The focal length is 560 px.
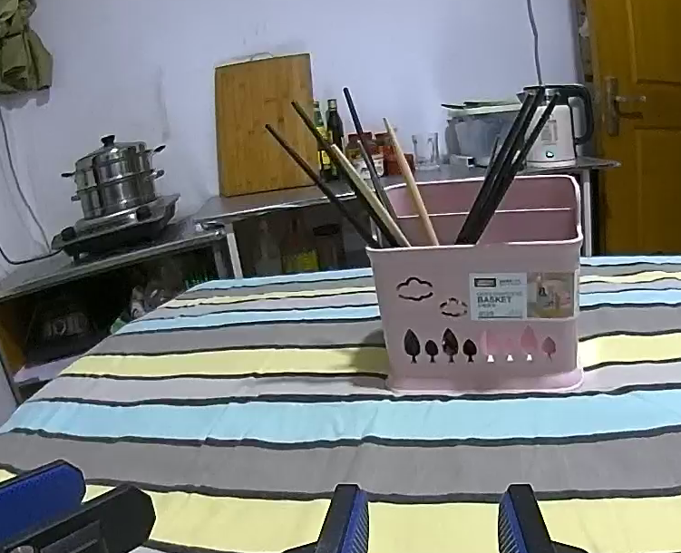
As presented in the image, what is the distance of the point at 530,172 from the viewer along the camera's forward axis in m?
1.430

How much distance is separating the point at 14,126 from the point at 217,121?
733mm

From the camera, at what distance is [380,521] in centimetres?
26.7

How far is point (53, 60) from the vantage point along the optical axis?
162.7 centimetres

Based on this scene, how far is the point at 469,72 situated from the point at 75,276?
1.390m

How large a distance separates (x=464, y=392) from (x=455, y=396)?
0.013m

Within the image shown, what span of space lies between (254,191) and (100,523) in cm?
167.8

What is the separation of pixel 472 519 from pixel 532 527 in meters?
0.182

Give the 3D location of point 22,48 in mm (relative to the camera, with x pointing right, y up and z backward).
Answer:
(-1055, 772, -1502)

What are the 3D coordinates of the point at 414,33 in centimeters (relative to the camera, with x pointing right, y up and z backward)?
(22.2, 83.1, -176.4)

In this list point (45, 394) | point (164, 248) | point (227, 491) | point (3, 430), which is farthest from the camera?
point (164, 248)

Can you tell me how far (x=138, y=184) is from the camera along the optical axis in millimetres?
1487

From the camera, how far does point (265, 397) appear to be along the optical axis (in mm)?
413

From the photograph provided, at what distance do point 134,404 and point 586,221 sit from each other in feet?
4.659

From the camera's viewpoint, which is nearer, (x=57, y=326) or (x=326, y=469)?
(x=326, y=469)

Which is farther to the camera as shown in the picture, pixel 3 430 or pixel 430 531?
pixel 3 430

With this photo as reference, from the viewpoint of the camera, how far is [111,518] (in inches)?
5.38

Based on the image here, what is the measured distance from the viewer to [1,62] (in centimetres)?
148.7

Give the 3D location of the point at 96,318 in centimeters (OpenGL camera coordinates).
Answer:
(-71.8, -10.0, -152.6)

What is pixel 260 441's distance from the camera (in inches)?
14.23

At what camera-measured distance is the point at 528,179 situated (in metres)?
0.418

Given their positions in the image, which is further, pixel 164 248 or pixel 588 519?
pixel 164 248

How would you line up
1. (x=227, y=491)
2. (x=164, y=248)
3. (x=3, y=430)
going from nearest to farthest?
(x=227, y=491) < (x=3, y=430) < (x=164, y=248)
